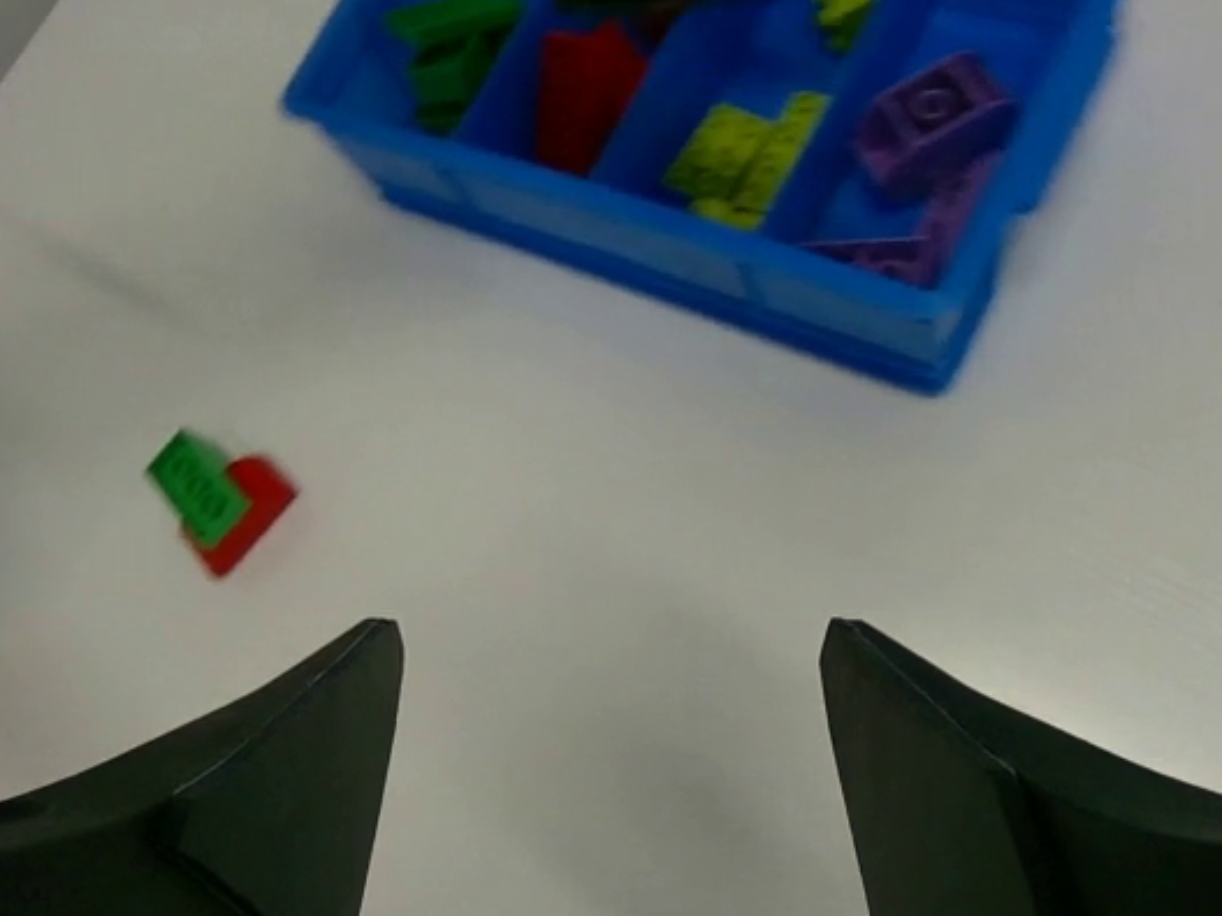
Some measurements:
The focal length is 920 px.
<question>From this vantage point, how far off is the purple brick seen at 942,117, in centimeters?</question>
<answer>37.1 cm</answer>
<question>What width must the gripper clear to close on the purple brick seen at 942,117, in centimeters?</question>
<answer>4.2 cm</answer>
